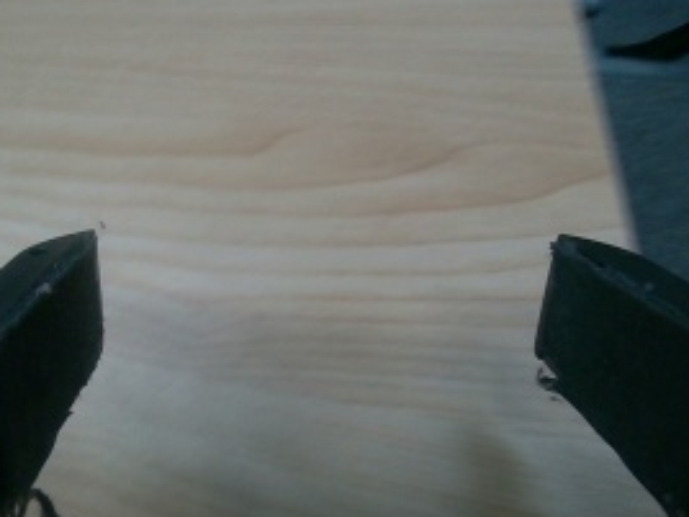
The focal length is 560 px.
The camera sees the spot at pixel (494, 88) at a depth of 192 mm.
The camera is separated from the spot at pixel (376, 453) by 119 mm.
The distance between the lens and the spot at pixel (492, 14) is 220 mm.
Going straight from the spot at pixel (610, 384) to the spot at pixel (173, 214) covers 116 mm.
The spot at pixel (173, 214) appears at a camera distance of 156 mm.
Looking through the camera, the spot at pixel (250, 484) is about 113 mm away.
